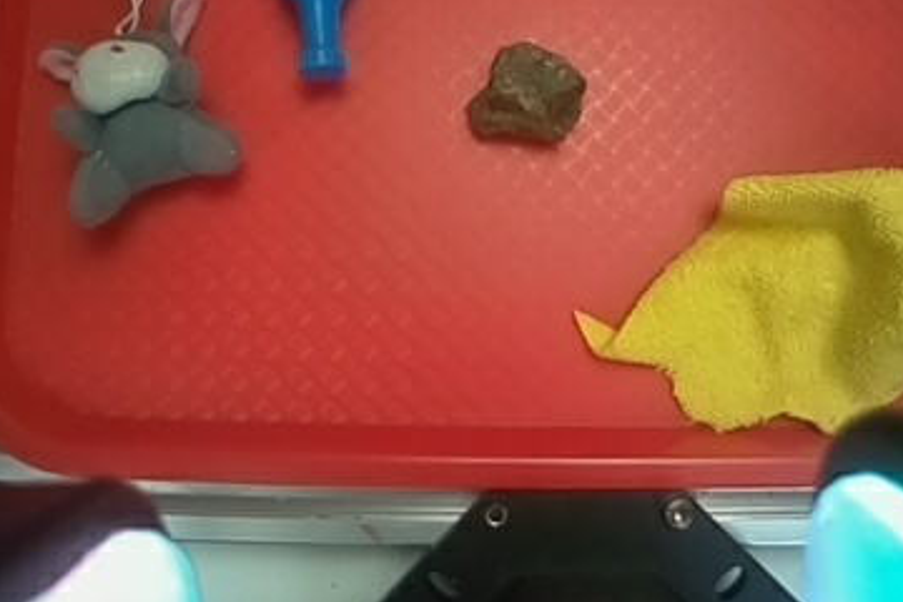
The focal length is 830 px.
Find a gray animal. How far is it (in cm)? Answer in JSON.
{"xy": [136, 126], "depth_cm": 27.0}
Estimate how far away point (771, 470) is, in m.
0.28
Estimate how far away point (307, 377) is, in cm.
29.0
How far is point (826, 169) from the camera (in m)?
0.30
